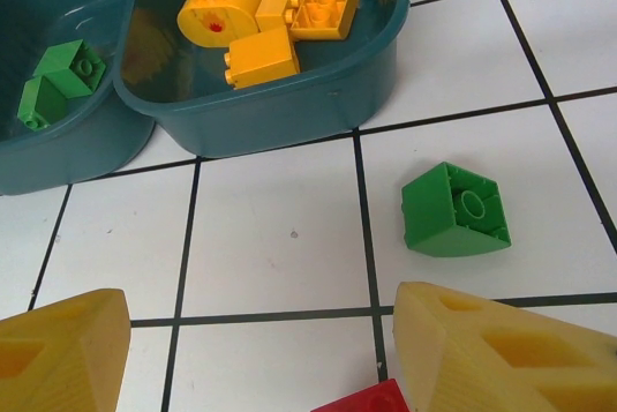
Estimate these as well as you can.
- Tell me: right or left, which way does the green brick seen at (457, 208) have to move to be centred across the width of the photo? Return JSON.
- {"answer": "left"}
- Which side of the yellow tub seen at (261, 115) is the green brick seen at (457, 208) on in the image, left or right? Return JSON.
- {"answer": "right"}
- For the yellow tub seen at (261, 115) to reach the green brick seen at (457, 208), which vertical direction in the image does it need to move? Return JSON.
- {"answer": "down"}
